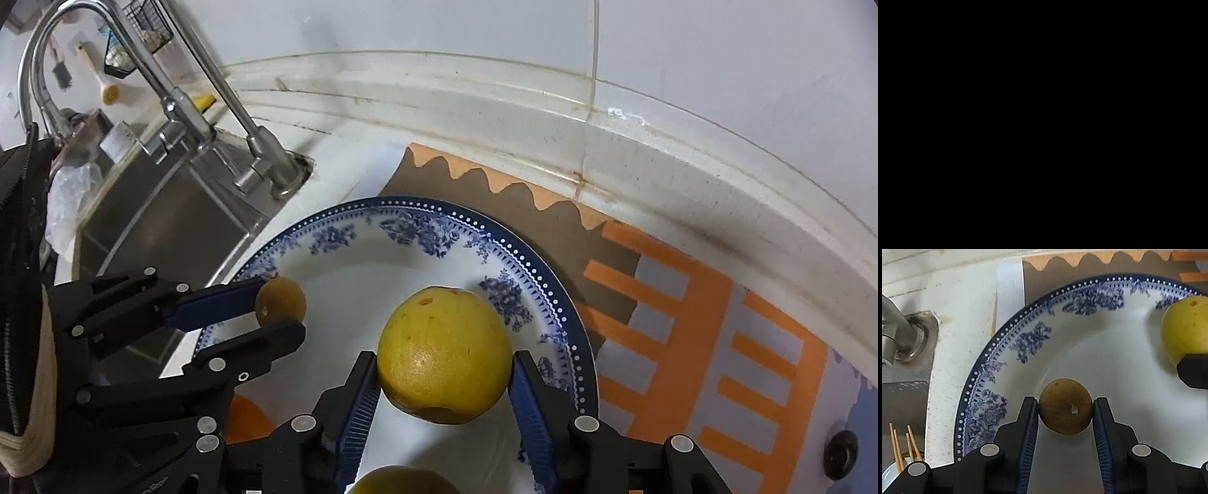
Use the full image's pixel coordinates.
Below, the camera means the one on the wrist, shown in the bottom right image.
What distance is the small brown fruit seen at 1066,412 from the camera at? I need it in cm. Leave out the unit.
11
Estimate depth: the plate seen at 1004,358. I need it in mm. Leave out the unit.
146
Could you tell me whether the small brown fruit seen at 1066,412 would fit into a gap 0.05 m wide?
yes
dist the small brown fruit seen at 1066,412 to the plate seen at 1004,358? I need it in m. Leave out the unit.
0.06
